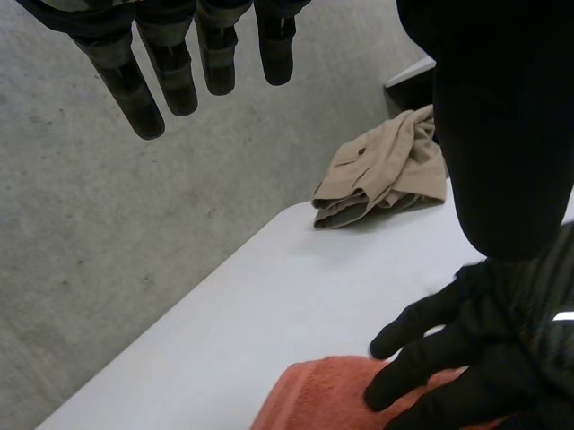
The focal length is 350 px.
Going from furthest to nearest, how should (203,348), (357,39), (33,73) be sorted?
(357,39) > (33,73) > (203,348)

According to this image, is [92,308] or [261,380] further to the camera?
[92,308]

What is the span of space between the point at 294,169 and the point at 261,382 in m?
0.760

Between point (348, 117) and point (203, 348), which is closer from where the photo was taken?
point (203, 348)

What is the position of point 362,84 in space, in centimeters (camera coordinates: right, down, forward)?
(31.8, -56.7, 149.0)

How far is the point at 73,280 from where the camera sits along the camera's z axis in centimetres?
57.1

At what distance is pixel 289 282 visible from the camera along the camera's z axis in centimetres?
54.3

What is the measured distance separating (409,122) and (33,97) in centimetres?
63.3

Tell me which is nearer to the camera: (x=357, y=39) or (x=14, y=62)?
(x=14, y=62)

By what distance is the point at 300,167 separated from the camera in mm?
1073

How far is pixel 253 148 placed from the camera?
0.935 m

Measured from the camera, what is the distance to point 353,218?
0.617 metres

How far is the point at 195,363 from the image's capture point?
17.98 inches

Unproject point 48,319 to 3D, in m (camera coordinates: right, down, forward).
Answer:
(-0.369, 0.157, 0.538)

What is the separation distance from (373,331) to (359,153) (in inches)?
15.81

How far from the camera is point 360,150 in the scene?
26.86 inches

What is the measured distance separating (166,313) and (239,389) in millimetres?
351

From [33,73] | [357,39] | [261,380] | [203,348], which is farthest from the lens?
[357,39]

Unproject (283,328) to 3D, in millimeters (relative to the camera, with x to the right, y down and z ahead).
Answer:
(-5, 137, 436)

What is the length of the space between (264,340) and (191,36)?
29.14 inches

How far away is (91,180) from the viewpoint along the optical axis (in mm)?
617

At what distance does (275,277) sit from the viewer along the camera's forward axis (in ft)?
1.918
